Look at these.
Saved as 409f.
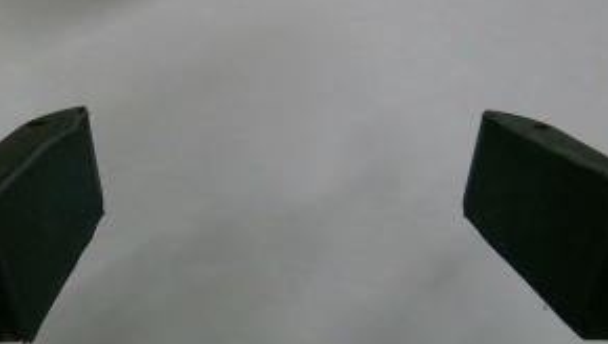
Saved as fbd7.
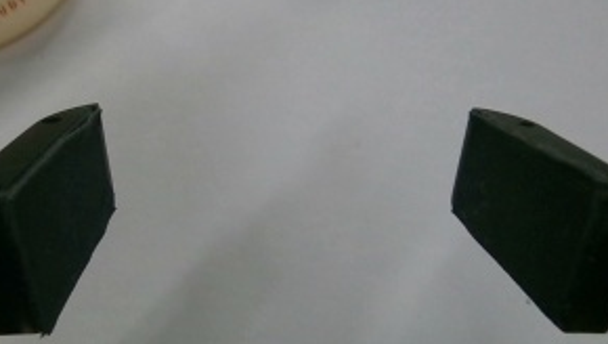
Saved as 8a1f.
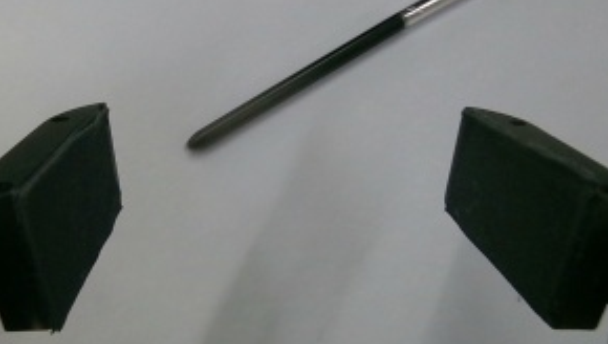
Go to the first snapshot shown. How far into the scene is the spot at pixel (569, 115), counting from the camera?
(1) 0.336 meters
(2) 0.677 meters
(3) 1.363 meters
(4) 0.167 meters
(4) 0.167 meters
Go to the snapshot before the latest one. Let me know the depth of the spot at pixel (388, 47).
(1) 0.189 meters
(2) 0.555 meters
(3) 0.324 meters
(1) 0.189 meters
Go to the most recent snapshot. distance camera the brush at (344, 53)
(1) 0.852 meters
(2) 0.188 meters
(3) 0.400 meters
(2) 0.188 meters
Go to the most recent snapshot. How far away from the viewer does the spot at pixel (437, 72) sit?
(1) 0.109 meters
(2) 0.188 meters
(2) 0.188 meters
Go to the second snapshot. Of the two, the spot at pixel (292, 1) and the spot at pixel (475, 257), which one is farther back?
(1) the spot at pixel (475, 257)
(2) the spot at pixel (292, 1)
(2) the spot at pixel (292, 1)
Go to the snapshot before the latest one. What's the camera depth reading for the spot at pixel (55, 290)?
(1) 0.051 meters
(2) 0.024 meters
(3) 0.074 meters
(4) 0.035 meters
(3) 0.074 meters
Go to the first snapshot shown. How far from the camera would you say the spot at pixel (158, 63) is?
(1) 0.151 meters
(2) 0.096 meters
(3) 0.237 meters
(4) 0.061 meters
(1) 0.151 meters
